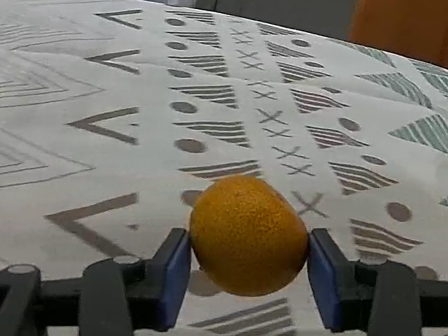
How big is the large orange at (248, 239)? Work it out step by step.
Actual span ≈ 3.8 cm
Opposite edges: (209, 187), (283, 286)
Span in pixels = √((283 − 209)² + (286 − 187)²) = 124 px
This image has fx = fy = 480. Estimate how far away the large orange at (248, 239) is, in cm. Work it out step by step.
Depth = focal length × actual span ÷ span in pixels = 480 × 3.8 ÷ 124 = 14.7 cm
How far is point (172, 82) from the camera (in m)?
0.345
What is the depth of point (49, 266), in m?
0.186
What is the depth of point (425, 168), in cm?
33.1
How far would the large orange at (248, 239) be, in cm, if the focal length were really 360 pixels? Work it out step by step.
Depth = focal length × actual span ÷ span in pixels = 360 × 3.8 ÷ 124 = 11.0 cm
